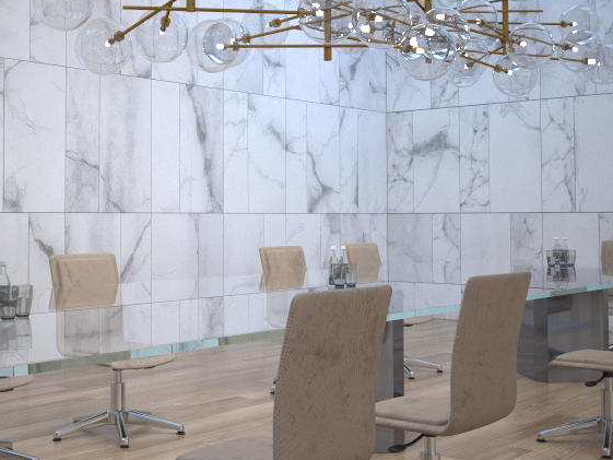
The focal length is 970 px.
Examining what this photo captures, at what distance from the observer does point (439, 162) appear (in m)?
11.6

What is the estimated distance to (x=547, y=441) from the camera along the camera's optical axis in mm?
5359

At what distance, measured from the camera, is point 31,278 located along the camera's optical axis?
7.85m

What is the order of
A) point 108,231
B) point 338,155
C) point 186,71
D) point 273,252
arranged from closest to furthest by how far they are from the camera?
1. point 273,252
2. point 108,231
3. point 186,71
4. point 338,155

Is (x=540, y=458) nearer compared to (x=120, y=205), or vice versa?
(x=540, y=458)

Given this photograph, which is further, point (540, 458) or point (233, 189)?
point (233, 189)

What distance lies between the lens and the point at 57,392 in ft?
21.8

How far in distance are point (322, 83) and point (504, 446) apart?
648 centimetres

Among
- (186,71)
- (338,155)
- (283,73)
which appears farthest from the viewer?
(338,155)

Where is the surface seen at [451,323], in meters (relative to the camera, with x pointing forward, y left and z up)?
(11.14, -1.63, -1.05)

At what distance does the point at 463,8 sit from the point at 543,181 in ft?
16.4

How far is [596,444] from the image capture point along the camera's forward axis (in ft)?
17.5

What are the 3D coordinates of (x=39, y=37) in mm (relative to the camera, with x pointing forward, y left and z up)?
(7889, 2224, 1604)

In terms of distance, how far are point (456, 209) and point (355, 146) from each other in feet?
4.53

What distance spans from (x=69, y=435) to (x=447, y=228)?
6.99 m

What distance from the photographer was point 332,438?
291cm

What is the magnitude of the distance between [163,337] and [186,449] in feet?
7.33

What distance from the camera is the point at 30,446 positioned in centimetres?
510

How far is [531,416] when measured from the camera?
237 inches

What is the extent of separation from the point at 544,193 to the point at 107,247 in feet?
16.4

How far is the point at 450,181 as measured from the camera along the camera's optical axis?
11551 mm

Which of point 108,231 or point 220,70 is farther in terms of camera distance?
point 108,231

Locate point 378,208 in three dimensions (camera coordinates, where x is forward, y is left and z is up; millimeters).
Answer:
(11934, -875, 271)
